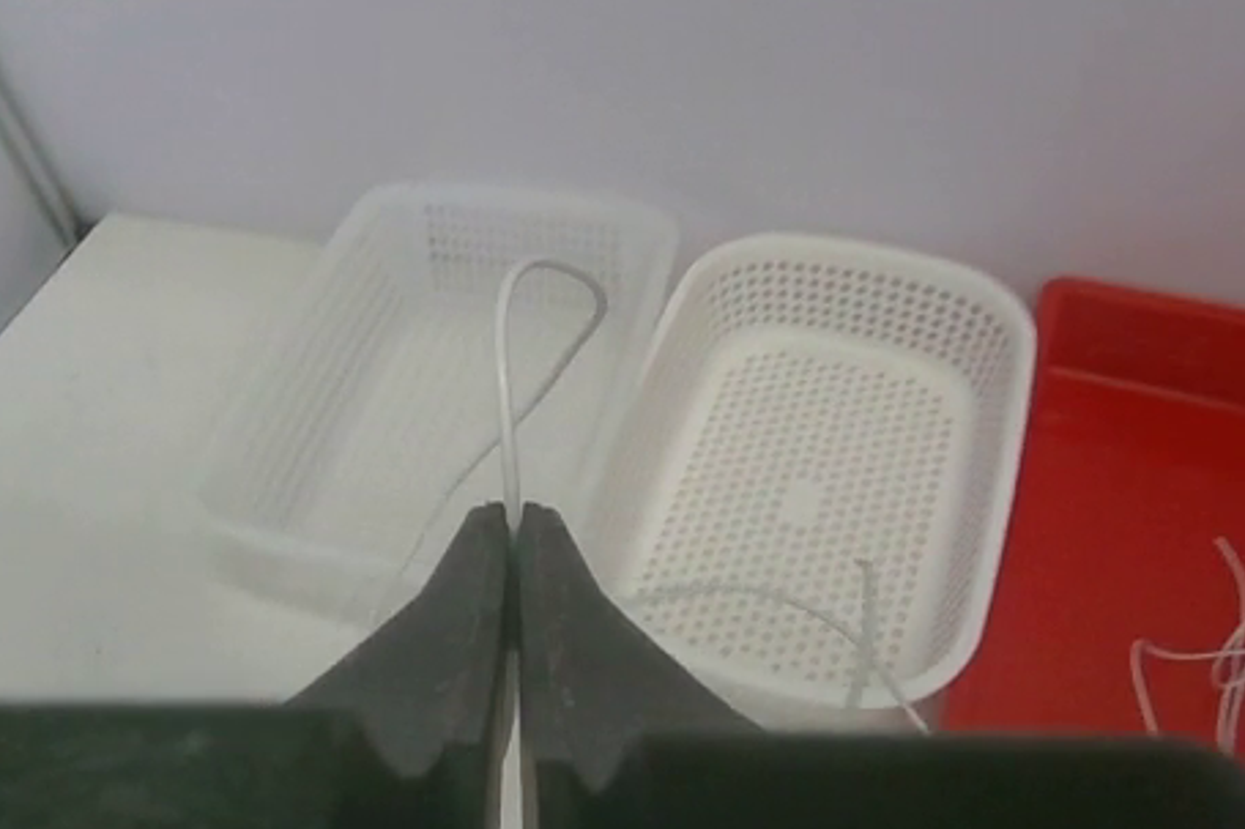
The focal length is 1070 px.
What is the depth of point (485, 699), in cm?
8.5
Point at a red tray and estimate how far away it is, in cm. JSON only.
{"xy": [1188, 422], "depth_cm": 73.5}
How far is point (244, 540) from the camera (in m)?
0.654
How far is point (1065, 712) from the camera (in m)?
0.615
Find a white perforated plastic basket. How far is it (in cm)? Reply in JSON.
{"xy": [830, 409], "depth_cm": 78.5}
